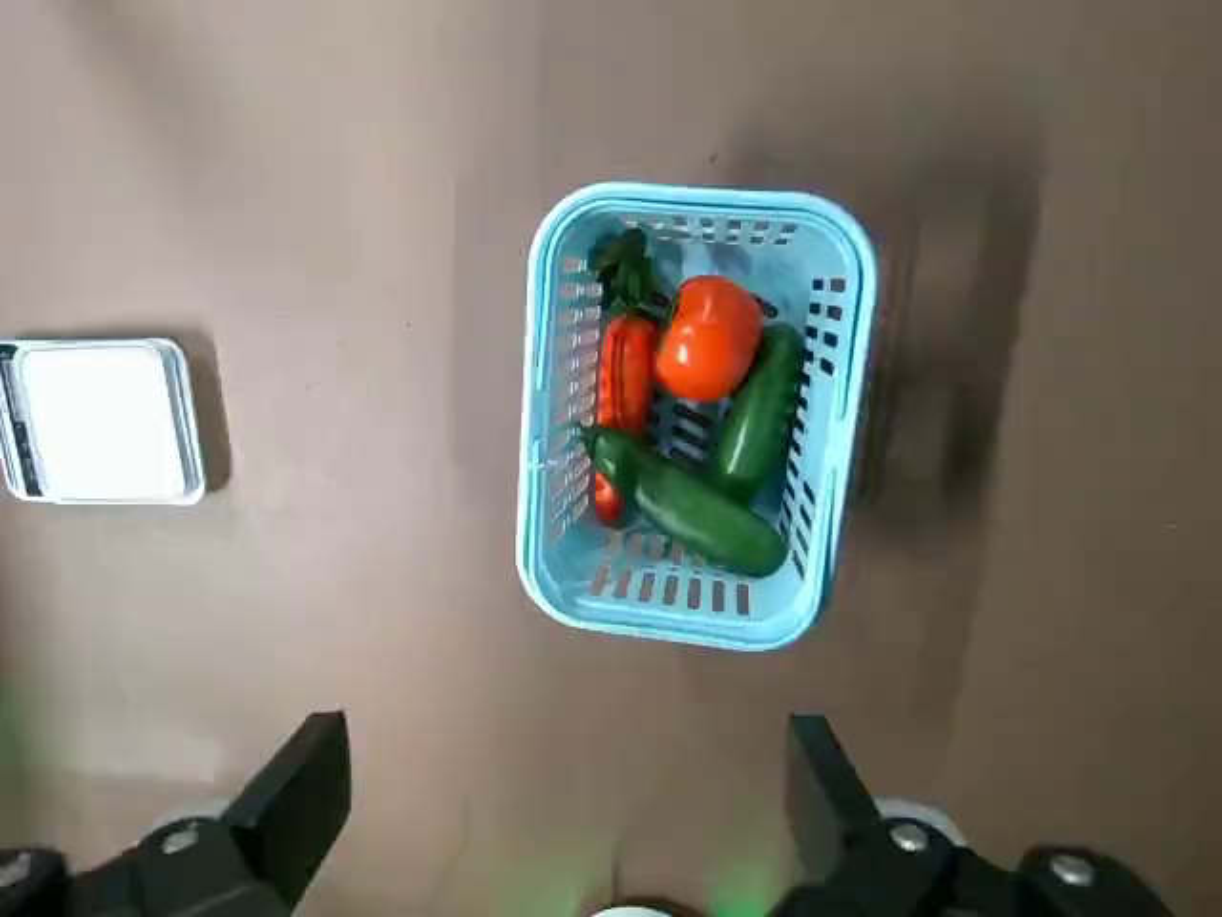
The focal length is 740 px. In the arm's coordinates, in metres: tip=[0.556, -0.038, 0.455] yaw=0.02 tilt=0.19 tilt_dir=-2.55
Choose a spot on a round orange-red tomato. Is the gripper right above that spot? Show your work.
Round orange-red tomato: at (707, 337)
Spot straight below the gripper: (692, 410)
Offset right in the image ≈ 0.013 m
Offset up in the image ≈ 0.062 m
Image right, in the arm's axes = (cos(yaw), sin(yaw)) = (cos(0.02), sin(0.02)) = (1.000, 0.020)
Image up, in the arm's axes = (-sin(yaw), cos(yaw)) = (-0.020, 1.000)
Move = offset right × image right + offset up × image up = 0.013 × (1.000, 0.020) + 0.062 × (-0.020, 1.000) = (0.012, 0.062) m
New position = tip + move = (0.556, -0.038) + (0.012, 0.062) = (0.568, 0.024) m
Length of the move = √(0.012² + 0.062²) = 0.063 m
Lined up (within 0.02 m)? 0.063 ≥ 0.02, so no
